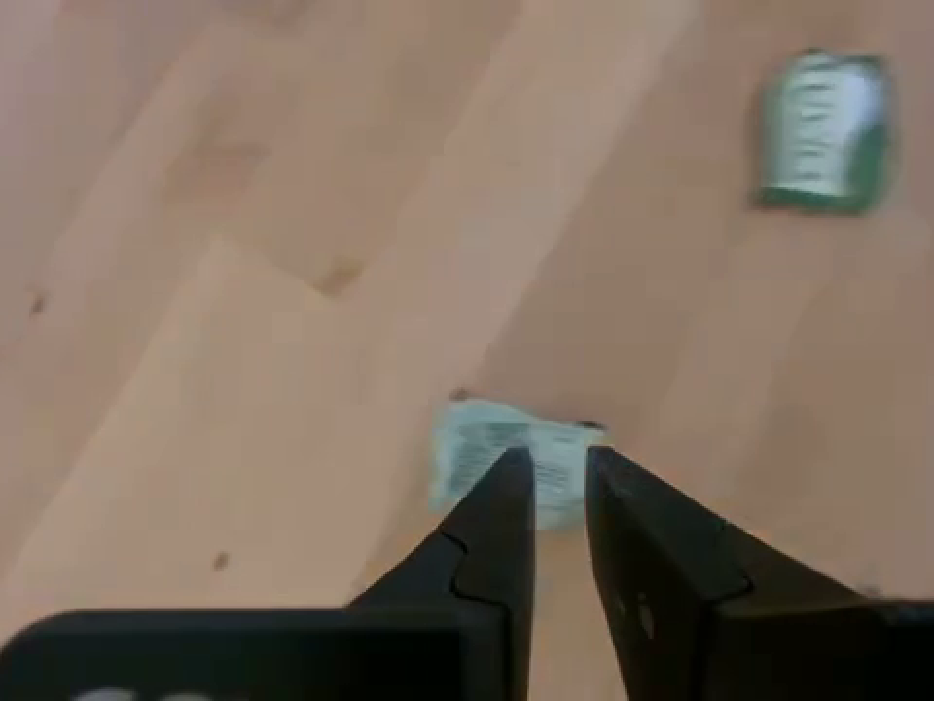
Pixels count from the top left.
fingertips to the packet under 20 centimetres?
=> yep
